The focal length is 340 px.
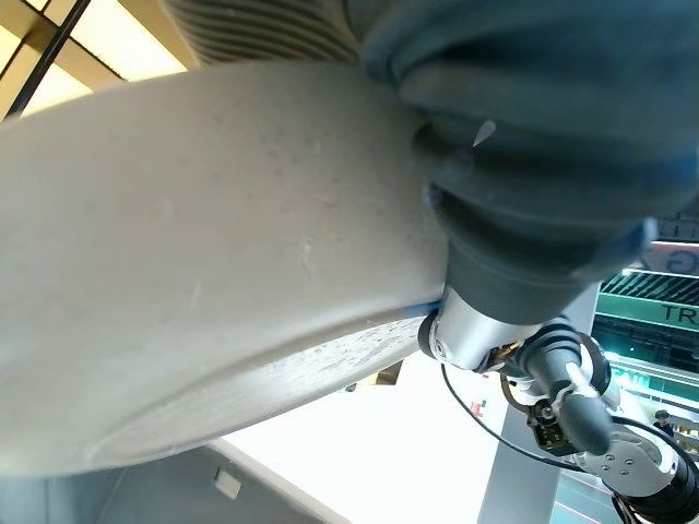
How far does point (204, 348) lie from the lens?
8.9 centimetres

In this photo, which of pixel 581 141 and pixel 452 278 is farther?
pixel 452 278

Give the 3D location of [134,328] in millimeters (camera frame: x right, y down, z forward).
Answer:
(-56, 11, 86)

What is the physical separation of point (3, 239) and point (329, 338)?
0.242ft

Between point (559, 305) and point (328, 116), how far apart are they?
0.243ft

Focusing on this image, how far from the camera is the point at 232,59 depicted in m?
0.07

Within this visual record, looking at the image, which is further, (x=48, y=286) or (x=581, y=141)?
(x=48, y=286)

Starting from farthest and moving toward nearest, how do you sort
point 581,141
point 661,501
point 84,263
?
point 661,501, point 84,263, point 581,141

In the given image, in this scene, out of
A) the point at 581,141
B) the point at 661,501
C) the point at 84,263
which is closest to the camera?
the point at 581,141

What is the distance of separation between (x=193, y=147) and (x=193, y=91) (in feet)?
0.03

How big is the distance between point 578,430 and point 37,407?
0.842 ft

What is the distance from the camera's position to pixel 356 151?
75mm

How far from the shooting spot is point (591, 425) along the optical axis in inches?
8.00

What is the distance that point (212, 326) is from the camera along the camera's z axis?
86mm

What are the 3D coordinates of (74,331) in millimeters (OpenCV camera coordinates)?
(-71, 12, 85)

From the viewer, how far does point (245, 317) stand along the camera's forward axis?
0.09 meters

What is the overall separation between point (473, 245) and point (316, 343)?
5.0 cm

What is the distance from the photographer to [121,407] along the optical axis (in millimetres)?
108

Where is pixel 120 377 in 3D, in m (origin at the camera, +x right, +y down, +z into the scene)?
(-0.067, 0.027, 0.098)

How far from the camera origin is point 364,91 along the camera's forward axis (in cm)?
6.8

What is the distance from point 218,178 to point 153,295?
0.103 feet

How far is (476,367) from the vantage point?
137 mm

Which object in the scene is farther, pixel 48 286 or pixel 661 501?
pixel 661 501
